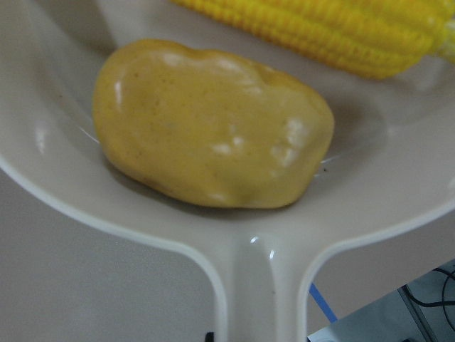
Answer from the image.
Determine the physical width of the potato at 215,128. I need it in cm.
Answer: 6.6
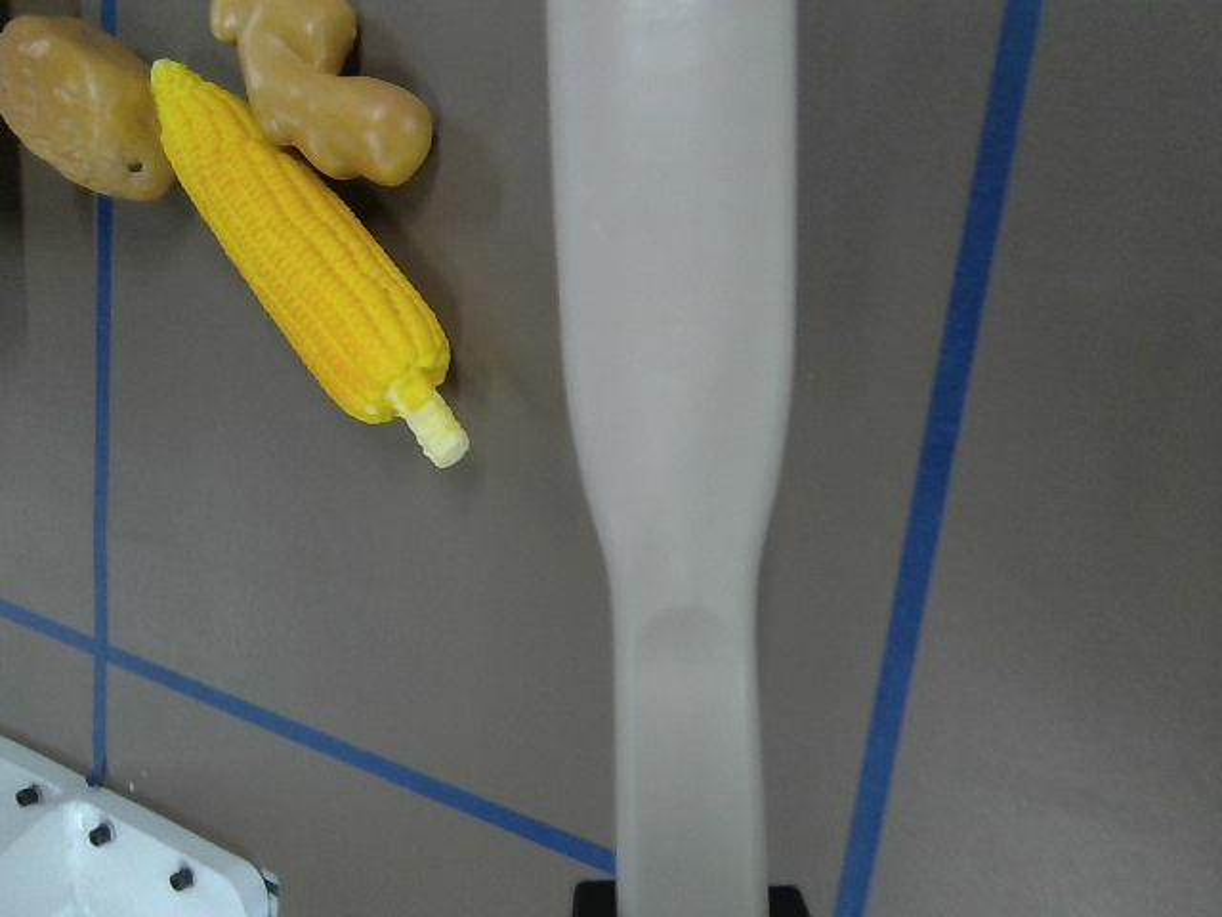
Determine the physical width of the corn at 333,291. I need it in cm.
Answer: 4.7
